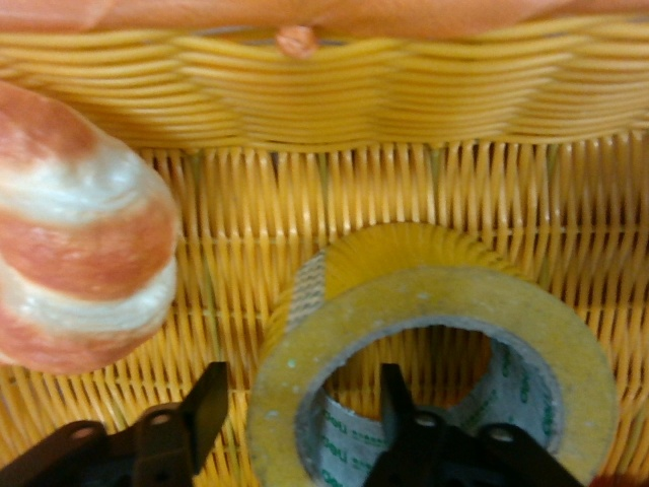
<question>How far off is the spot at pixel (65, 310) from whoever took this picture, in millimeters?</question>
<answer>~106 millimeters</answer>
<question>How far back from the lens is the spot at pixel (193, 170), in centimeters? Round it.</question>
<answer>~14 centimeters</answer>
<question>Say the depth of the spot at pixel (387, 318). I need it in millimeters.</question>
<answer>~108 millimeters</answer>
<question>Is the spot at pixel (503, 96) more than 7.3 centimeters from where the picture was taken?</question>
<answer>yes</answer>
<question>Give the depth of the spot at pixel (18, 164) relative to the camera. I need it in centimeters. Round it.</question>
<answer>~9 centimeters</answer>
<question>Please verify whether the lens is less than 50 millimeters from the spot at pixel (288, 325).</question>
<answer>no</answer>
